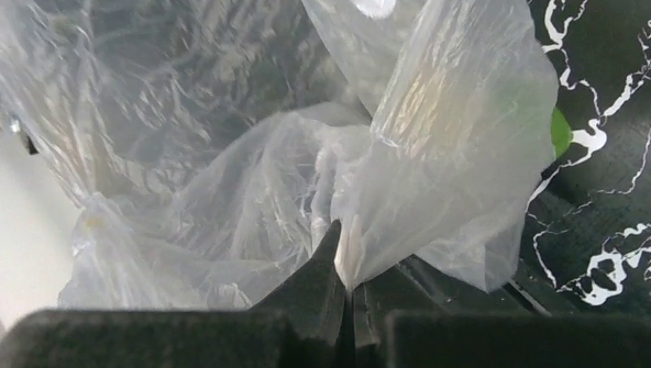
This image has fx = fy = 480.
<question>nearer the camera? the point at (552,236) or the point at (21,240)
Tell me briefly.</question>
<answer>The point at (552,236), by the look of it.</answer>
<question>How far is the point at (322,318) from me, looking through this camera? Tell me briefly.</question>
<answer>About 7.6 centimetres.</answer>
<question>I'd like the distance from the camera to the point at (521,288). Tell me briefly.</question>
<answer>Close to 33.7 centimetres.</answer>
<question>What's the depth to the point at (606,261)? Tell me briefly.</question>
<answer>Looks like 28.6 centimetres.</answer>
